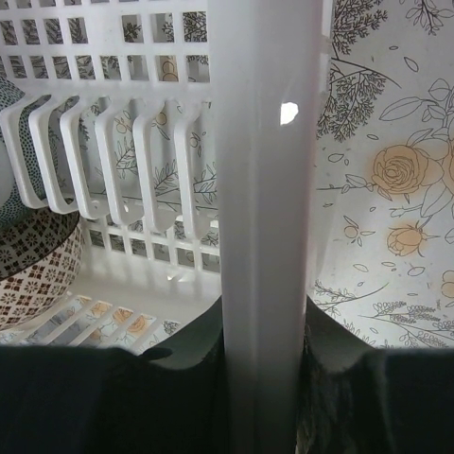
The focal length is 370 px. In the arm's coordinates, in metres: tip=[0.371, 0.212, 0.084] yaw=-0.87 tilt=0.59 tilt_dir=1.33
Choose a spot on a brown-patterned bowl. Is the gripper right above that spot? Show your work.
Brown-patterned bowl: at (16, 270)
Going straight down, the gripper lands at: (317, 211)
Error right in the picture: about -0.153 m
Error up in the picture: about -0.026 m
Picture right, in the arm's axes = (cos(yaw), sin(yaw)) = (cos(-0.87), sin(-0.87)) = (0.645, -0.764)
Picture up, in the arm's axes = (-sin(yaw), cos(yaw)) = (0.764, 0.645)
Move = error right * picture right + error up * picture up = -0.153 * (0.645, -0.764) + (-0.026) * (0.764, 0.645) = (-0.119, 0.100) m
New position = tip + move = (0.371, 0.212) + (-0.119, 0.100) = (0.252, 0.312) m
Length of the move = sqrt((-0.119)^2 + 0.100^2) = 0.155 m
Lined up (within 0.02 m)? 0.155 >= 0.02, so no
